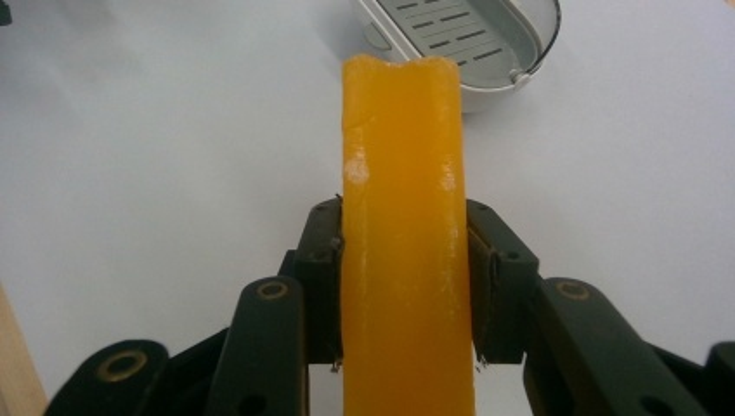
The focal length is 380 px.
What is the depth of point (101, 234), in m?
0.219
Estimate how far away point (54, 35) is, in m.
0.257
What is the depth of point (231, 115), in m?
0.242
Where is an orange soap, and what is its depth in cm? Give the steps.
Position in the image: (406, 326)
Opposite edges: (345, 238), (465, 234)
Size in pixels = sqrt((465 - 345)**2 + (238 - 234)**2) = 120 px
Real size ~ 2.7 cm
Distance = focal length * real size / size in pixels = 380 * 2.7 / 120 = 8.6 cm
